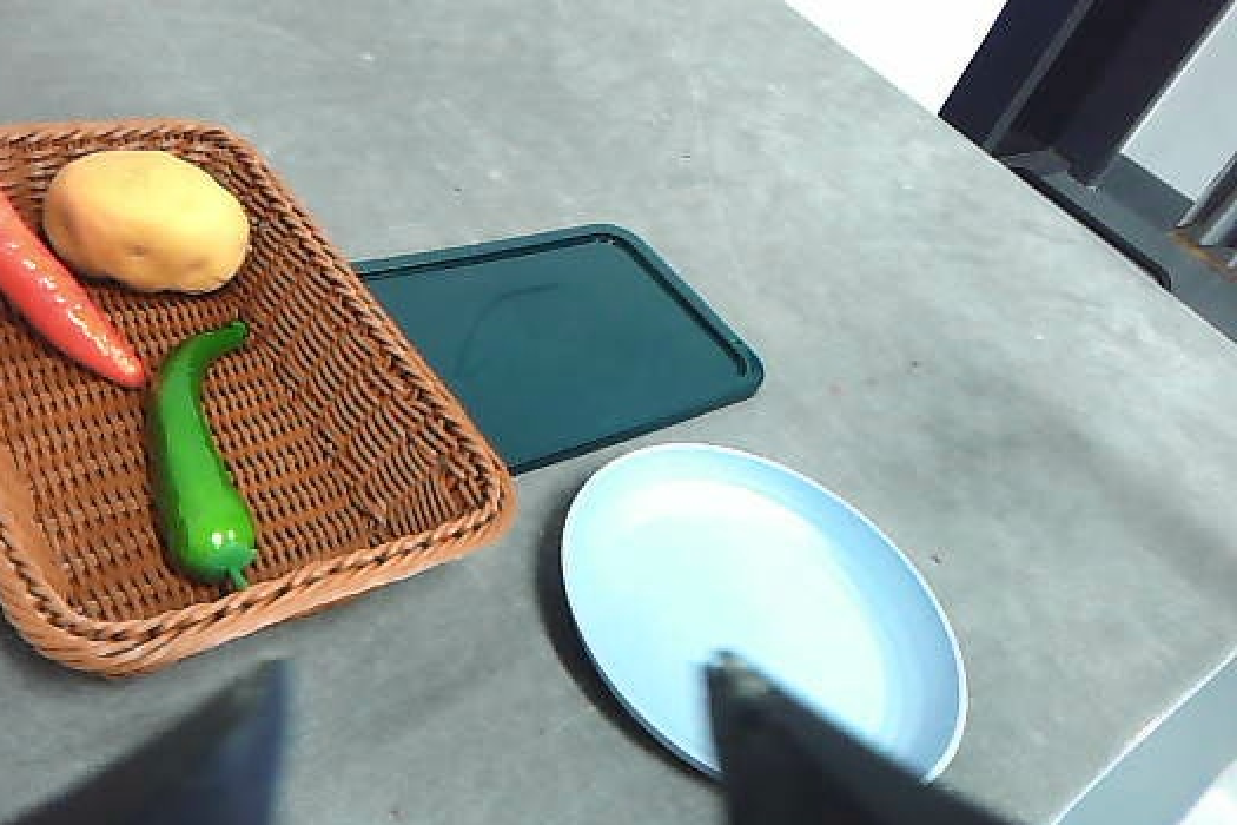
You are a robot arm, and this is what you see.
The rounded yellow-orange fruit: how long? Round it. Answer in a sentence.
=> In the real world, the longest dimension of the rounded yellow-orange fruit is about 9 cm.
What would you say the width of the rounded yellow-orange fruit is? Round it. Answer in a sentence.
=> The rounded yellow-orange fruit has a width of 6 cm.
depth from camera for the rounded yellow-orange fruit
Round it. Answer in a sentence.
=> The camera depth at the rounded yellow-orange fruit is 48 cm.
